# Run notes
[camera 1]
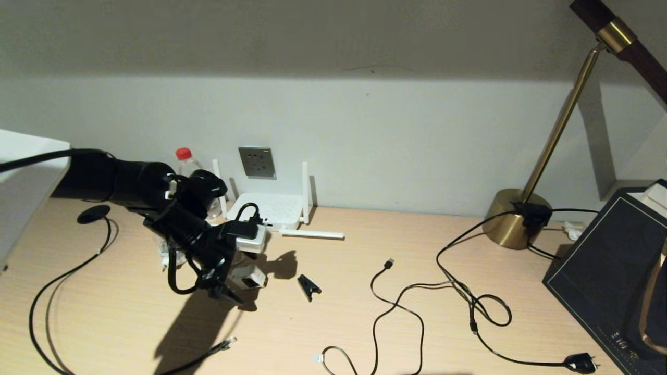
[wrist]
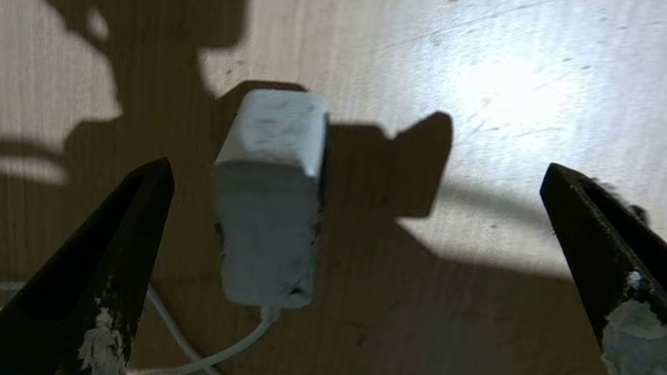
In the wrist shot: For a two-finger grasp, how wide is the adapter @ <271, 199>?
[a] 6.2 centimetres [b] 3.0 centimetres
b
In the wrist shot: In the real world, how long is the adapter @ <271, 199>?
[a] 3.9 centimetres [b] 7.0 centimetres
b
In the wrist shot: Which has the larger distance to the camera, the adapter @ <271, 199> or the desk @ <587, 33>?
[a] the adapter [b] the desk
b
